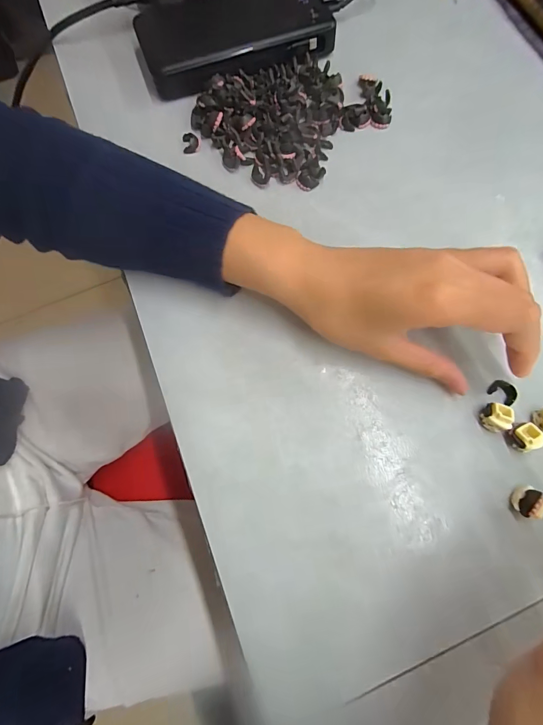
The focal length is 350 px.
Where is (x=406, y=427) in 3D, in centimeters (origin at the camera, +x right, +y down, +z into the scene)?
(8.4, 4.0, 20.9)

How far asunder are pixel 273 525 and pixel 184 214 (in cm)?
18.5

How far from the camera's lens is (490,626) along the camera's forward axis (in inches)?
7.08

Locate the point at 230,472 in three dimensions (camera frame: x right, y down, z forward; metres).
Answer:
(-0.023, 0.065, 0.211)

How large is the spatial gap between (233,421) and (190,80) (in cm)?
27.0

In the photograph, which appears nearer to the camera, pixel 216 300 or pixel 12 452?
pixel 216 300

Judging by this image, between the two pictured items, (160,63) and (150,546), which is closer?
(160,63)

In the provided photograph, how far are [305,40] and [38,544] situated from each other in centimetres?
50.5

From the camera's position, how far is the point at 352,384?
0.218m

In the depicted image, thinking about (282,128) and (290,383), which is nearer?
(290,383)

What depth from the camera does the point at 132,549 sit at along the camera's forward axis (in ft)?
1.323

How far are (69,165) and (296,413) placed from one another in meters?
0.201

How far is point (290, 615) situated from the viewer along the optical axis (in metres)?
0.187

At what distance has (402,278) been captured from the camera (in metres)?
0.167

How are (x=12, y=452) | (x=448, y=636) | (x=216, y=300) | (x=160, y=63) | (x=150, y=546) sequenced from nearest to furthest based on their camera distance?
(x=448, y=636), (x=216, y=300), (x=160, y=63), (x=12, y=452), (x=150, y=546)

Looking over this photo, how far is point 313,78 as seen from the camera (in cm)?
27.8

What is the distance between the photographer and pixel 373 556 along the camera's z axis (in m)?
0.194

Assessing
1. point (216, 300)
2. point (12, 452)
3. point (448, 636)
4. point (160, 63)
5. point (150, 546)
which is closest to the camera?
point (448, 636)

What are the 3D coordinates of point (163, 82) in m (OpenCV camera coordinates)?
(-0.084, -0.222, 0.275)

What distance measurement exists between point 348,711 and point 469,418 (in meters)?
0.171

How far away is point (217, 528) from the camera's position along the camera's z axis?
20.4 cm

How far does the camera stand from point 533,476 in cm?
19.8

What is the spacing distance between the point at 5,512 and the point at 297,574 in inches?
11.36
